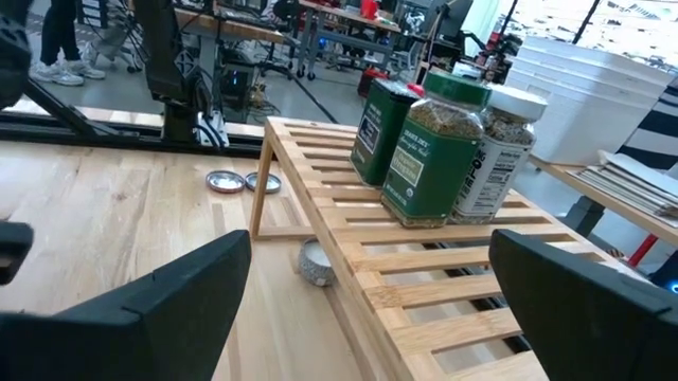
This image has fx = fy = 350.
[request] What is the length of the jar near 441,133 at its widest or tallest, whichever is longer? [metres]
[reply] It's 0.106 metres long.
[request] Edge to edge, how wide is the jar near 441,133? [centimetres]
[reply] Maybe 5.3 centimetres.
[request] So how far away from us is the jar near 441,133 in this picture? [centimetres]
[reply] 22.3 centimetres or so.
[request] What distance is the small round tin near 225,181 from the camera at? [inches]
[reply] Somewhere near 22.3 inches.
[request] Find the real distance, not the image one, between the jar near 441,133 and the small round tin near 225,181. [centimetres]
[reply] 42.8 centimetres
